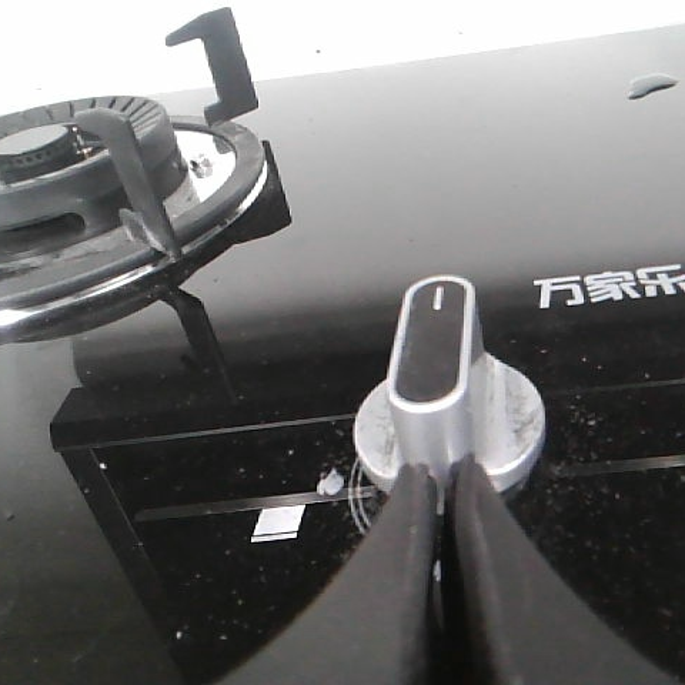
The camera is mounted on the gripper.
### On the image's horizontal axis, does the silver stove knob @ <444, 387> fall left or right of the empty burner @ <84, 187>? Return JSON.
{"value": "right"}

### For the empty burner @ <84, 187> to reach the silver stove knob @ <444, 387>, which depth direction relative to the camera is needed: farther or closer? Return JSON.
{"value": "closer"}

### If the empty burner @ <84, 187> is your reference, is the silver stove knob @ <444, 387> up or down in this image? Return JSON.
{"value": "down"}

